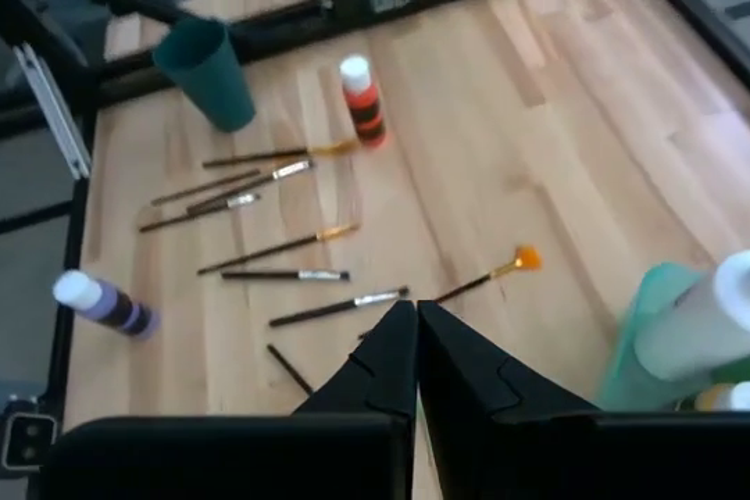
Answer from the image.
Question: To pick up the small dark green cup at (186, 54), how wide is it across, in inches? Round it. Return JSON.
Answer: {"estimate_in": 3}

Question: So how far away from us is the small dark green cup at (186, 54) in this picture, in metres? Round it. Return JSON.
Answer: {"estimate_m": 0.50}

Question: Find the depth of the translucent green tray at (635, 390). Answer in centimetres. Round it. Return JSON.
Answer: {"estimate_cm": 35}

